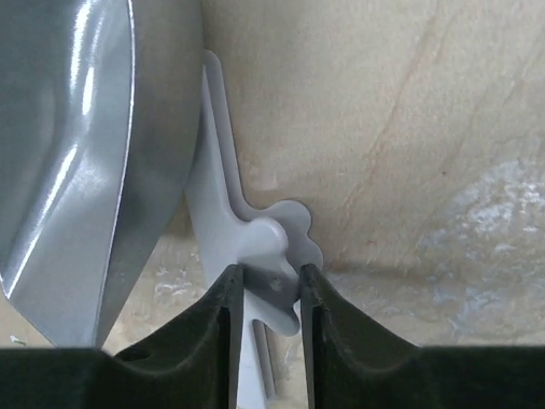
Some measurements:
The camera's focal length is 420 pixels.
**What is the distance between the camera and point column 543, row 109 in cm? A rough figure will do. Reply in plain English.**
Approximately 12 centimeters.

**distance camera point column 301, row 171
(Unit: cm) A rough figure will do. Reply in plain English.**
Roughly 14 centimeters from the viewpoint.

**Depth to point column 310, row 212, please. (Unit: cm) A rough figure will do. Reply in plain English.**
15 centimeters or so.

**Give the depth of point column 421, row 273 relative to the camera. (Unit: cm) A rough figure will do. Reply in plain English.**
Somewhere near 15 centimeters.

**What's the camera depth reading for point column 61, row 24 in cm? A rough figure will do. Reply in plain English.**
That's 13 centimeters.

